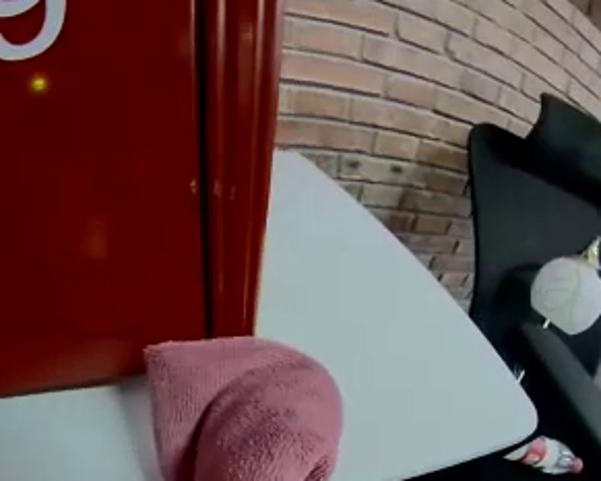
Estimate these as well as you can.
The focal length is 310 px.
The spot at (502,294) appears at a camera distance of 58.2 cm.
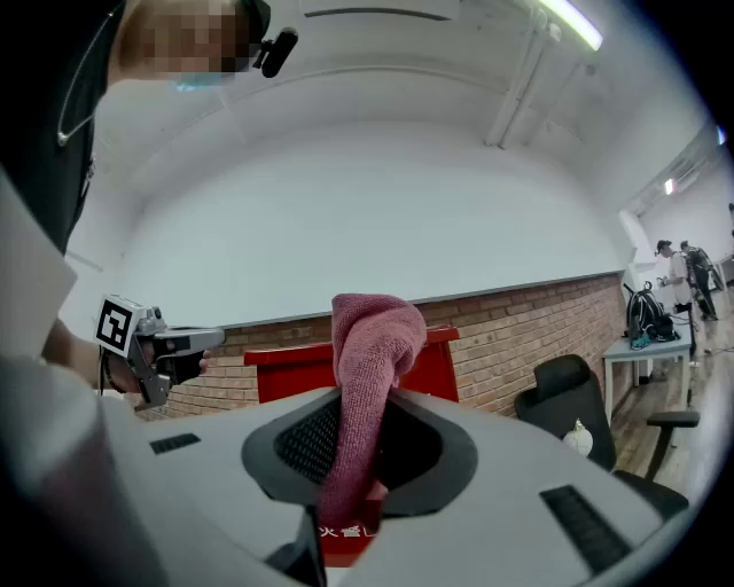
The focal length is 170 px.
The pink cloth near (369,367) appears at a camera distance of 9.4 cm.
